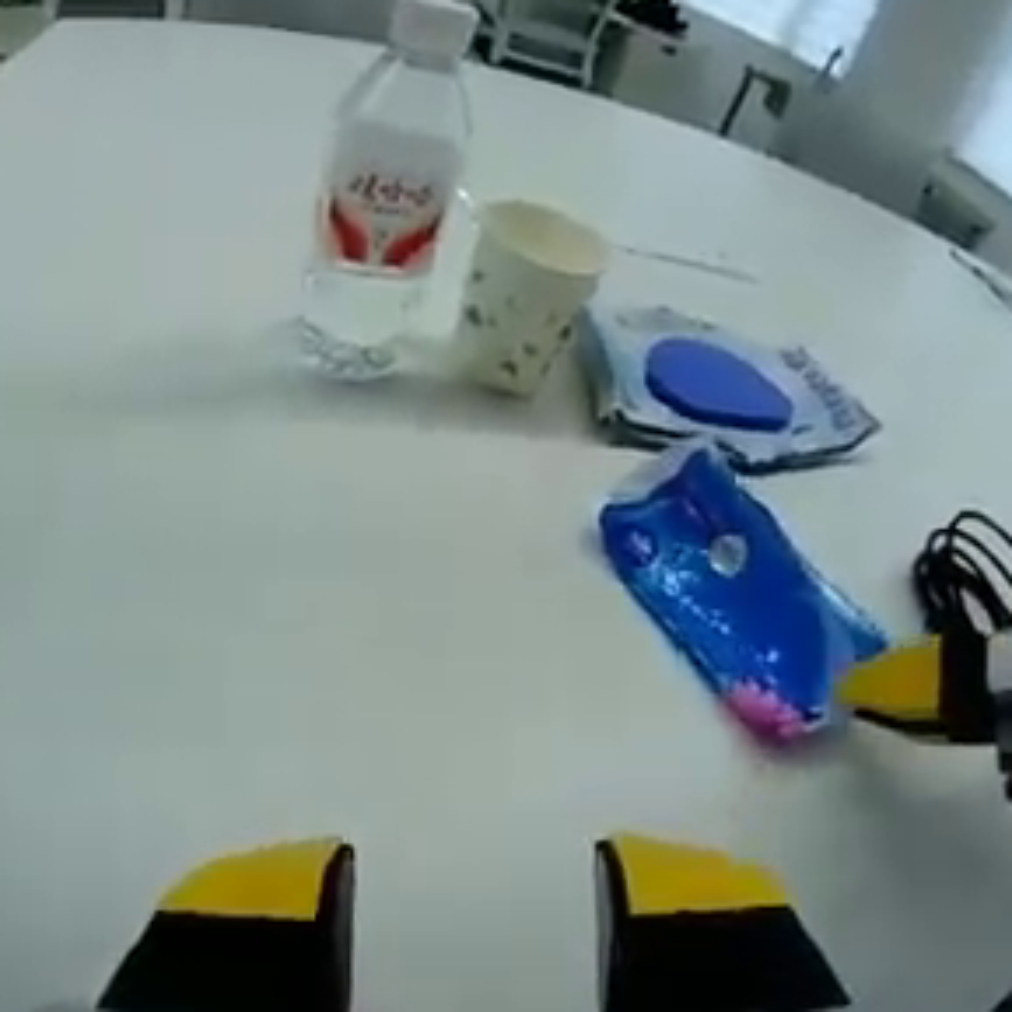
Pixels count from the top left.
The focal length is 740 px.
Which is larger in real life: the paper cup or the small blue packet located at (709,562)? the small blue packet
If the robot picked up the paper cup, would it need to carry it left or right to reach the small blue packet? right
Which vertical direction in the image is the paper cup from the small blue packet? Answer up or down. up
